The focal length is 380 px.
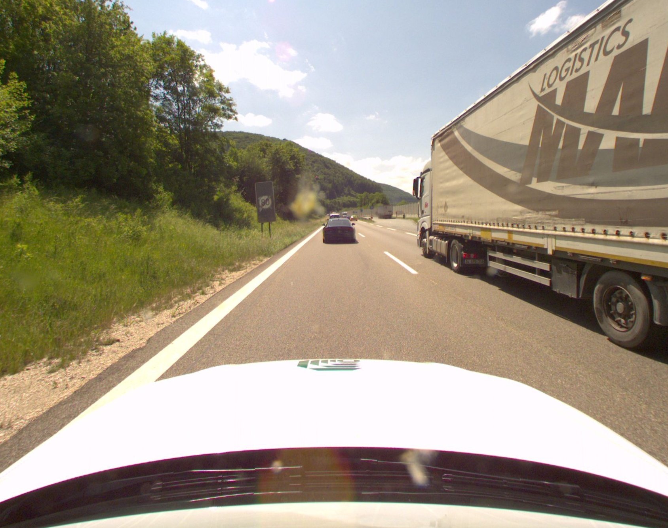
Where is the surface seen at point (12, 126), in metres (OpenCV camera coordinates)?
(-11.74, -4.92, 13.20)

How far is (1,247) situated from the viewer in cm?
807

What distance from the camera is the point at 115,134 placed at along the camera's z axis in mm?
18172

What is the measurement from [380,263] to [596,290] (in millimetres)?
7422

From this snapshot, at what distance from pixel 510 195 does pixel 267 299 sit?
481 cm

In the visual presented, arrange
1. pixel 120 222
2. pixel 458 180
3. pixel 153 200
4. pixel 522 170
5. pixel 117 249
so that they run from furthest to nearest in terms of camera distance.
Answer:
pixel 153 200 → pixel 120 222 → pixel 117 249 → pixel 458 180 → pixel 522 170

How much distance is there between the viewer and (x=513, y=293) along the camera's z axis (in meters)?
7.59

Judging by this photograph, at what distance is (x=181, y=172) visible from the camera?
77.1 ft

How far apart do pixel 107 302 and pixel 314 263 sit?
21.4 feet

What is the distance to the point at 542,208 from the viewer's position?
5.92 meters

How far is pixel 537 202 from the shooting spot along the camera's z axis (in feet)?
19.8

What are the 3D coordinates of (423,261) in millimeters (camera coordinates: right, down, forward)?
(2936, -126, 12810)

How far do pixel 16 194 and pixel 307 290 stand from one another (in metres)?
11.2

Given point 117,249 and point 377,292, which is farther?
point 117,249

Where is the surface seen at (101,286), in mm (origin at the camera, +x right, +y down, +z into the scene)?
(-5053, 464, 8339)

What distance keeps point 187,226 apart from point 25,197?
663 cm

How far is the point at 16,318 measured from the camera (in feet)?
16.8

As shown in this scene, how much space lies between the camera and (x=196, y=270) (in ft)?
33.9

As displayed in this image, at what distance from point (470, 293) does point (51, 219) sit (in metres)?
12.1

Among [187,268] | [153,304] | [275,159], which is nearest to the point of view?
[153,304]

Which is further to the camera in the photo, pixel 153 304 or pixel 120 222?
pixel 120 222

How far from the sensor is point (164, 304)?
23.4 ft

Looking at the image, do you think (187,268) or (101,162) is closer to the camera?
(187,268)
